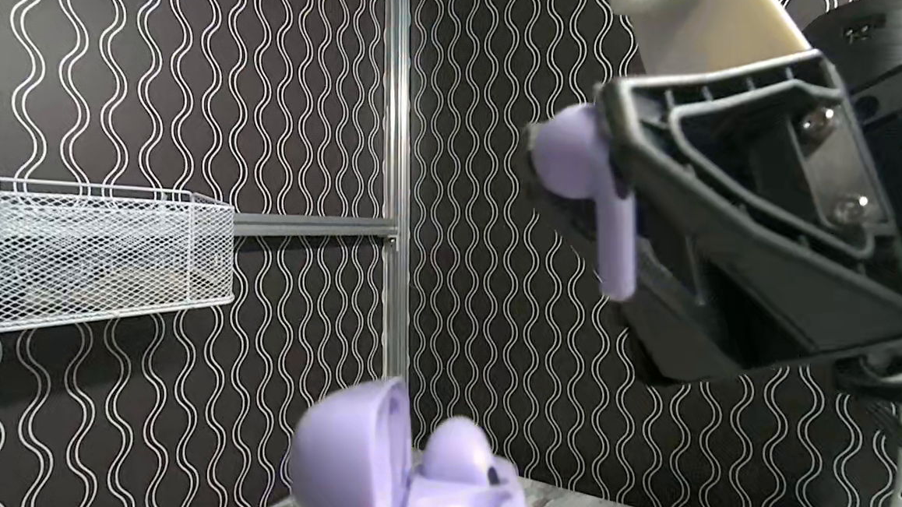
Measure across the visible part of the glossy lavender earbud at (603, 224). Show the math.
Physical span ≈ 3.2 cm
Opposite edges: (554, 116), (634, 291)
Apparent span = √((634 − 554)² + (291 − 116)²) = 192 px
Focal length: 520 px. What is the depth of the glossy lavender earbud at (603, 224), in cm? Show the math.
Distance from the camera = focal length × physical span / apparent span = 520 × 3.2 / 192 = 8.7 cm
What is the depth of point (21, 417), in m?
0.551
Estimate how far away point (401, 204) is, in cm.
104.5
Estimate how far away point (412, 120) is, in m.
1.052
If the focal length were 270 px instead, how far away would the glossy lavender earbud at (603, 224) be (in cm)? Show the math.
Distance from the camera = focal length × physical span / apparent span = 270 × 3.2 / 192 = 4.5 cm
